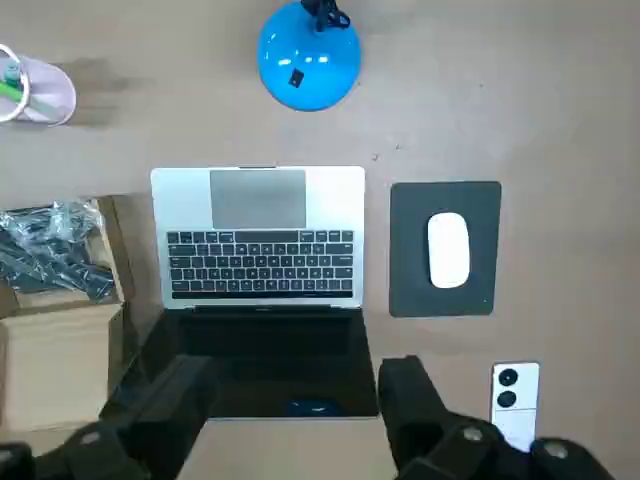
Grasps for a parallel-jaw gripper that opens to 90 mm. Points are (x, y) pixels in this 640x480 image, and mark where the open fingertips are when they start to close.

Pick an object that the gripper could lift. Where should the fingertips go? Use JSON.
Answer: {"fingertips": [[420, 252], [471, 247]]}

